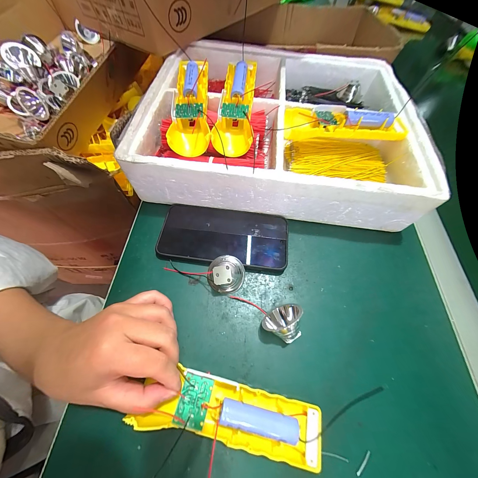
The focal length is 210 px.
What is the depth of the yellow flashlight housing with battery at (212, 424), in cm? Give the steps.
Edges: (122, 419), (320, 466)
Real size across the view ~ 17.6 cm
Apparent size = sqrt((320 - 122)**2 + (466 - 419)**2) = 204 px
Distance from the camera = focal length * real size / apparent size = 210 * 17.6 / 204 = 18.1 cm
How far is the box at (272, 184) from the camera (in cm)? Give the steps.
Edges: (115, 151), (451, 193)
Real size across the view ~ 53.9 cm
Apparent size = sqrt((451 - 115)**2 + (193 - 151)**2) = 339 px
Distance from the camera = focal length * real size / apparent size = 210 * 53.9 / 339 = 33.4 cm
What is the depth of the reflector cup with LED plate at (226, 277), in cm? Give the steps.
Edges: (226, 255), (226, 294)
Real size across the view ~ 4.6 cm
Apparent size = 294 - 255 = 39 px
Distance from the camera = focal length * real size / apparent size = 210 * 4.6 / 39 = 24.8 cm
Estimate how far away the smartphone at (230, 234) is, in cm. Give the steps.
Edges: (161, 229), (287, 246)
Real size across the view ~ 17.0 cm
Apparent size = sqrt((287 - 161)**2 + (246 - 229)**2) = 127 px
Distance from the camera = focal length * real size / apparent size = 210 * 17.0 / 127 = 28.1 cm
